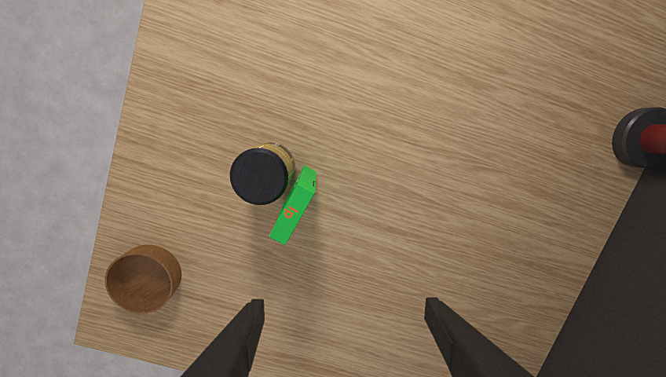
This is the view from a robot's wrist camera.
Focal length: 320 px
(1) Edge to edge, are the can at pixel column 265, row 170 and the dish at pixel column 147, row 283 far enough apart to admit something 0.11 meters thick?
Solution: Yes.
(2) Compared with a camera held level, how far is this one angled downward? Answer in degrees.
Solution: 78 deg.
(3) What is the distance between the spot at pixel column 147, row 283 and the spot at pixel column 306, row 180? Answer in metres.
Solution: 0.33 meters.
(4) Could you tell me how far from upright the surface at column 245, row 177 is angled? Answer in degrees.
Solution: 90 deg.
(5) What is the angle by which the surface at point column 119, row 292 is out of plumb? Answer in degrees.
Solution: 2 deg.
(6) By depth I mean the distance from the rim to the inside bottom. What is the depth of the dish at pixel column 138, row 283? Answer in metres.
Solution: 0.03 meters.
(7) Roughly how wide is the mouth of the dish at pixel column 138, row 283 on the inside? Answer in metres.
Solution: 0.09 meters.
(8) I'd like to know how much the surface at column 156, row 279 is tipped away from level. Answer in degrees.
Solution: 0 deg.
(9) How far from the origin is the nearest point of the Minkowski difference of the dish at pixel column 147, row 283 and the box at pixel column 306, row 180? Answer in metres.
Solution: 0.19 meters.
